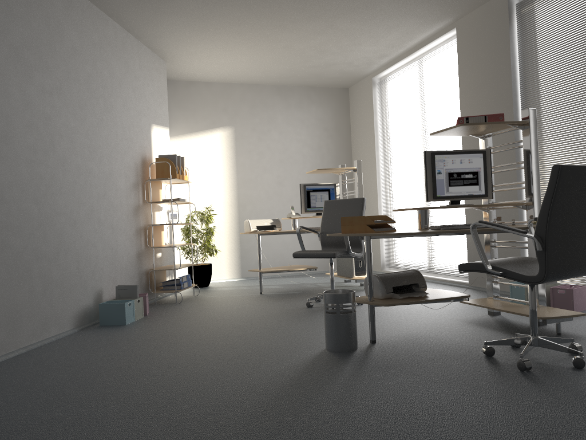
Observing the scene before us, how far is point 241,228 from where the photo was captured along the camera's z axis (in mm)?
7714

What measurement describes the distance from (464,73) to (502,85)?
625mm

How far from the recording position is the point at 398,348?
322cm

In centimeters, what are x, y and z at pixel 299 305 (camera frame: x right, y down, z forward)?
(6, 85, 505)

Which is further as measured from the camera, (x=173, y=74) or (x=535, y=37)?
(x=173, y=74)

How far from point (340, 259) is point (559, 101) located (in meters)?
2.96

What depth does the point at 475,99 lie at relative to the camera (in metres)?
5.45

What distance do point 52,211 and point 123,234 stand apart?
1.20 meters

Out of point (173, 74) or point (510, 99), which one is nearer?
point (510, 99)

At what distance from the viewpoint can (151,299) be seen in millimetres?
5797

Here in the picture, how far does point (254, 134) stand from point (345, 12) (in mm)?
2878

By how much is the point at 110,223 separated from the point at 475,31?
14.0 feet

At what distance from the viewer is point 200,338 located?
378 cm

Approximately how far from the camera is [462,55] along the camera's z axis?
562cm

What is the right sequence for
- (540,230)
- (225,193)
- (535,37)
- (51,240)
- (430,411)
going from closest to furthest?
(430,411) < (540,230) < (51,240) < (535,37) < (225,193)

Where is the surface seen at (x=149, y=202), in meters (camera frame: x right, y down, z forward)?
(-1.57, -0.19, 5.57)

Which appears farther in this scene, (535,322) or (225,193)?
(225,193)

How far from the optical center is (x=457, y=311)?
4325 millimetres

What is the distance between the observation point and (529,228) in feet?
10.3

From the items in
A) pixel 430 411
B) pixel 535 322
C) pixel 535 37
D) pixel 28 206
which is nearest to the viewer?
pixel 430 411

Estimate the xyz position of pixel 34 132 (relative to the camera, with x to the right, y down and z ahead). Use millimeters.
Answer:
(-1967, -665, 3864)

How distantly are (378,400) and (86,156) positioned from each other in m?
3.48

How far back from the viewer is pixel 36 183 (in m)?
3.86
